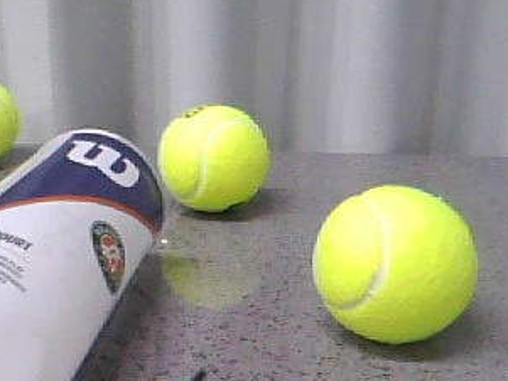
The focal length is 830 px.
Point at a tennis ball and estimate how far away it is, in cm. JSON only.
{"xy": [395, 253], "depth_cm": 32.5}
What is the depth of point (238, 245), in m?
0.462
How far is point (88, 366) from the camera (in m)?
0.337
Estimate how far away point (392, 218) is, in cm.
33.2
